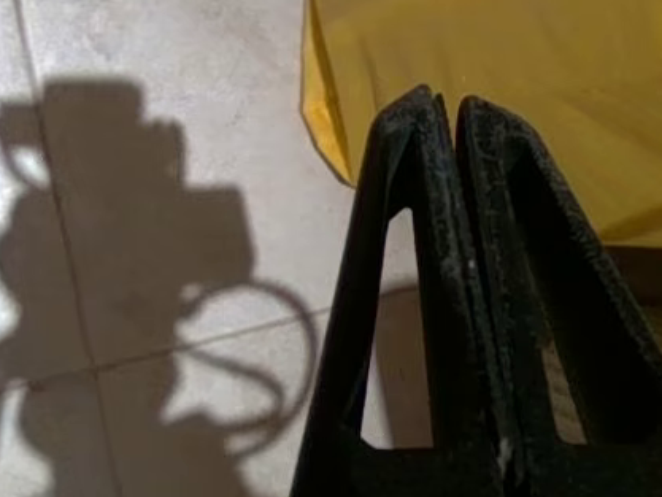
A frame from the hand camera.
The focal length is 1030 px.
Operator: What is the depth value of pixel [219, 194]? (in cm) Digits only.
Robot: 65.2
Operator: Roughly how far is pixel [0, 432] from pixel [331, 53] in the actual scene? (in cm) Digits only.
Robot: 29.6
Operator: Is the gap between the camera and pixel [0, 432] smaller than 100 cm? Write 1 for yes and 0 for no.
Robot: 1
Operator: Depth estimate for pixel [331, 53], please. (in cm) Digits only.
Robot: 60.8
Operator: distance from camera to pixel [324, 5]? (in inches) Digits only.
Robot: 24.1
